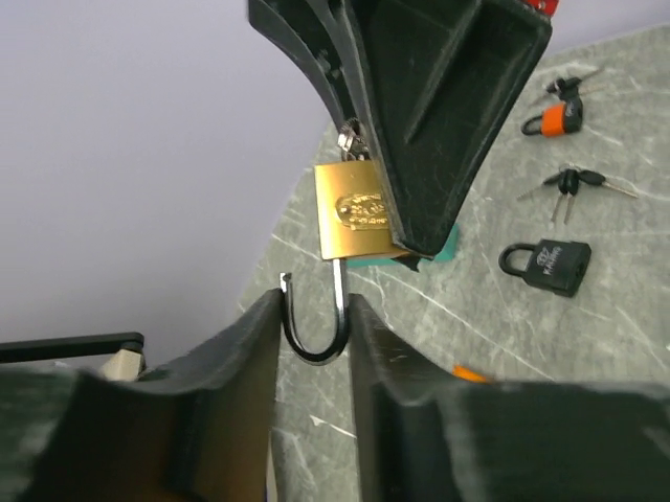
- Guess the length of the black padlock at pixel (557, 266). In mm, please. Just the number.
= 88
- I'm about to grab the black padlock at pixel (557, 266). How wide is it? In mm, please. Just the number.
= 53
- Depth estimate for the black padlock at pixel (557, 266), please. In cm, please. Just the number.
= 41.1
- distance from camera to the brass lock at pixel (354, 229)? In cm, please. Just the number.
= 12.9
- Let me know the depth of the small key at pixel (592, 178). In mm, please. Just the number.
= 453
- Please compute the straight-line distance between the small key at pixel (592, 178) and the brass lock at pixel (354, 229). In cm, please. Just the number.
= 43.6
